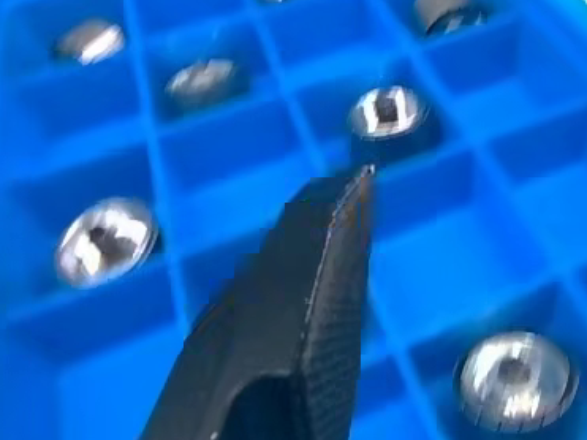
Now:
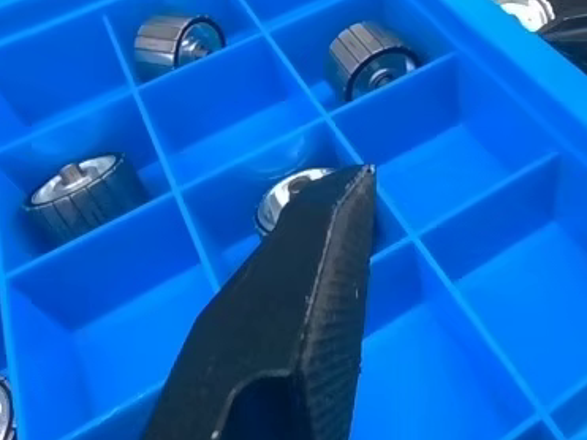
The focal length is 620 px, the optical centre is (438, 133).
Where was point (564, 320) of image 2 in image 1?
[584, 229]
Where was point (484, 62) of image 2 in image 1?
[545, 20]
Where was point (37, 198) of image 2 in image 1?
[171, 86]
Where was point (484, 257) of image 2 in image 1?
[526, 175]
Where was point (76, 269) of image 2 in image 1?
[205, 138]
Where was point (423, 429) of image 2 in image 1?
[463, 289]
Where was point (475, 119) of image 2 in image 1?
[530, 70]
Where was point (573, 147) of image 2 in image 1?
out of view
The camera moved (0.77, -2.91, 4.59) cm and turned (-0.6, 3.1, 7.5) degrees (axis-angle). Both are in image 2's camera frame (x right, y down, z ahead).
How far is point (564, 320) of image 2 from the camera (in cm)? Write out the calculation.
Same point in image 1: (584, 229)
Lens distortion: small
With the camera's turn undone = (584, 229) rotated by (0.6, -3.1, -7.5) degrees = (560, 204)
Shift in y = 204 - 320 = -116 px
Pixels from centre = 204 - 133 = 71 px
Depth = (focal length · move down - pixels from centre · move ahead) / shift = (620 · (-2.91) - 71 · 4.59) / (-116) = (-1804.2 - 325.89) / (-116) = -2130.09 / (-116) = 18.4 cm
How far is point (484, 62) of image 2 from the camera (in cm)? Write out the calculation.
Same point in image 1: (545, 20)
Lens distortion: small
With the camera's turn undone = (545, 20) rotated by (0.6, -3.1, -7.5) degrees = (495, 3)
Shift in y = 3 - 62 = -59 px
Pixels from centre = 3 - 133 = -130 px
Depth = (focal length · move down - pixels from centre · move ahead) / shift = (620 · (-2.91) - (-130) · 4.59) / (-59) = (-1804.2 - (-596.7)) / (-59) = -1207.5 / (-59) = 20.5 cm
